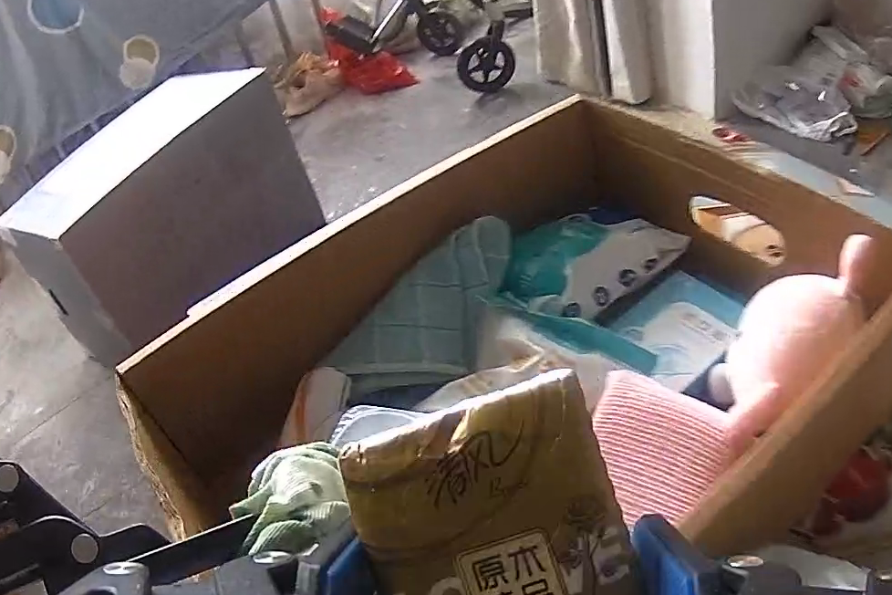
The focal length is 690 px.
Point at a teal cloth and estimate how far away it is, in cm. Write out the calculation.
Location: (416, 336)
Endpoints: (375, 390), (510, 246)
Span in pixels = √((510 - 375)² + (390 - 246)²) = 197 px
Physical span ≈ 13.6 cm
Depth = focal length × physical span / span in pixels = 690 × 13.6 / 197 = 47.6 cm
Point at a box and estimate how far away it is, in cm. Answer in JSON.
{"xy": [193, 188], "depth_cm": 117.3}
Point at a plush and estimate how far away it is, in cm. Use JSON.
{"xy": [802, 319], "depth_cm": 35.3}
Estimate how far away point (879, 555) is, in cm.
34.0
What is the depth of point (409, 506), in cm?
11.7
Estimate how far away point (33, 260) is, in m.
1.109
